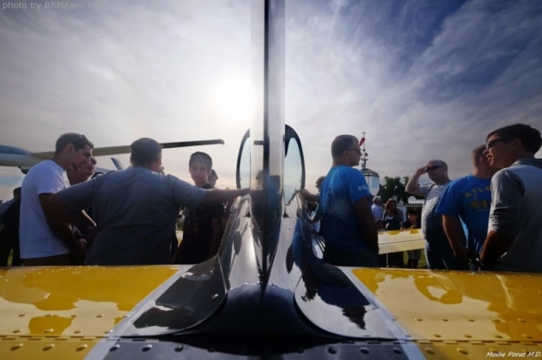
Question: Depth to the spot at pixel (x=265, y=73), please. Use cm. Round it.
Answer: I'd estimate 146 cm.

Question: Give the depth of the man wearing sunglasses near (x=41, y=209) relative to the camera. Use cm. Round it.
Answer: The man wearing sunglasses near (x=41, y=209) sits about 262 cm away.

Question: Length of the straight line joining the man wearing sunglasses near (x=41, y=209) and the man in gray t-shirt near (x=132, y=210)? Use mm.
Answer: approx 776 mm

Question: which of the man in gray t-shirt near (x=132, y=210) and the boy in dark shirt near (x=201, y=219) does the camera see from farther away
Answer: Farther: the boy in dark shirt

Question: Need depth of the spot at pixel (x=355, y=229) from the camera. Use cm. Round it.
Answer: I'd say 265 cm.

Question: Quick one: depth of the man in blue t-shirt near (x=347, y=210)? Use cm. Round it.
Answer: Around 265 cm.

